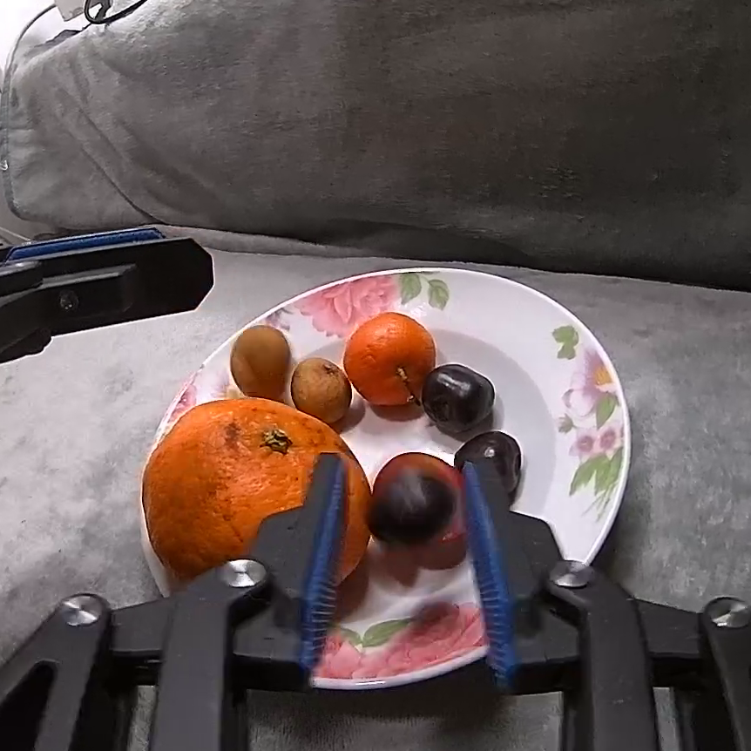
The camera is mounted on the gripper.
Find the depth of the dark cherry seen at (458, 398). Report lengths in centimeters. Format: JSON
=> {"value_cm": 19.3}
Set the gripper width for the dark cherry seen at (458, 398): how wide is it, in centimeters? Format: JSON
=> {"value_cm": 2.8}
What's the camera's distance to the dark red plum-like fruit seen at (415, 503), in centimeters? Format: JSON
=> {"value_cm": 14.6}
